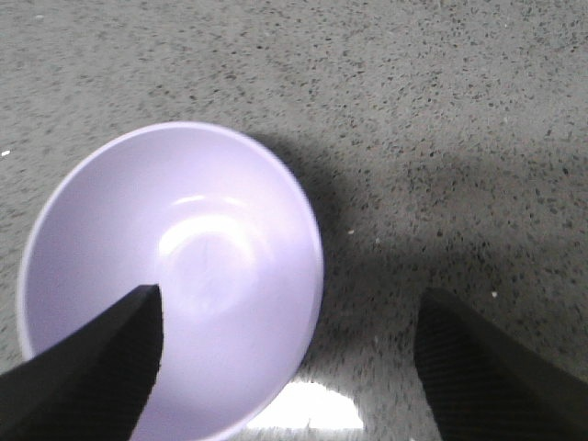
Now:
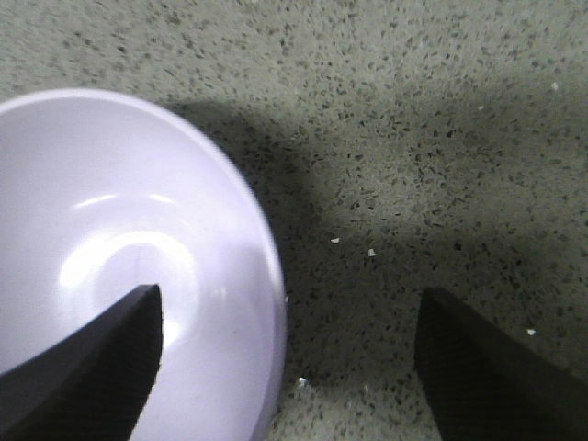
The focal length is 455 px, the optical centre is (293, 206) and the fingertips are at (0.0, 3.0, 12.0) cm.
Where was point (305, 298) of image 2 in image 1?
[330, 274]
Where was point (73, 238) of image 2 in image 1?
[162, 227]
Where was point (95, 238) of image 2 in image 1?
[178, 227]
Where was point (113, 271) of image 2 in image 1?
[189, 250]
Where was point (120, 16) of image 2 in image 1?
[192, 74]
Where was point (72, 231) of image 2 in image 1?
[162, 222]
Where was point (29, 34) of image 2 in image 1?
[123, 86]
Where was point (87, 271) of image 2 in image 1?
[171, 250]
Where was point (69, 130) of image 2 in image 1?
[168, 151]
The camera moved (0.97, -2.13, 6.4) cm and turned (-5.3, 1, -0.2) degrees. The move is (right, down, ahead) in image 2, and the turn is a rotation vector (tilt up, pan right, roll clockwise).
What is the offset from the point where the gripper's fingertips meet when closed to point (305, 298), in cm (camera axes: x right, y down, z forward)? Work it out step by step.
Match in image 1: (330, 274)
Lens distortion: small
Corrected for the turn = (330, 274) rotated by (5.3, -1, 0.2) degrees = (322, 231)
Disparity in y = 231 − 298 = -67 px
Pixels from centre = 231 − 206 = 25 px
Depth = (focal length × move down − pixels from centre × move ahead) ÷ disparity = (455 × (-2.13) − 25 × 6.4) ÷ (-67) = (-969.15 − 160) ÷ (-67) = -1129.15 ÷ (-67) = 16.9 cm
Right of the camera = (x − centre x) × depth ÷ focal length = (305 − 293) × 16.9 ÷ 455 = 0.4 cm
Down from the camera = (y − centre y) × depth ÷ focal length = (298 − 206) × 16.9 ÷ 455 = 3.4 cm
From the fingertips = (right, down, depth) − fingertips = (0.4, 3.4, 16.9) − (0.0, 3.0, 12.0) = (0.4, 0.4, 4.9) cm
Would closing now pinch that exact spot? no
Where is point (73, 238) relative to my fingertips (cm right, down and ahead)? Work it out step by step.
Match in image 1: (162, 227)
Lens distortion: small
Corrected for the turn = (162, 227) rotated by (5.3, -1, 0.2) degrees = (153, 184)
Disparity in x = 153 − 73 = 80 px
Pixels from centre = 153 − 293 = -140 px
Depth = (focal length × move right − pixels from centre × move ahead) ÷ disparity = (455 × 0.97 − (-140) × 6.4) ÷ 80 = (441.35 − (-896)) ÷ 80 = 1337.35 ÷ 80 = 16.7 cm
Right of the camera = (x − centre x) × depth ÷ focal length = (73 − 293) × 16.7 ÷ 455 = -8.1 cm
Down from the camera = (y − centre y) × depth ÷ focal length = (238 − 206) × 16.7 ÷ 455 = 1.2 cm
From the fingertips = (right, down, depth) − fingertips = (-8.1, 1.2, 16.7) − (0.0, 3.0, 12.0) = (-8.1, -1.8, 4.7) cm
Would closing now pinch that exact spot? no
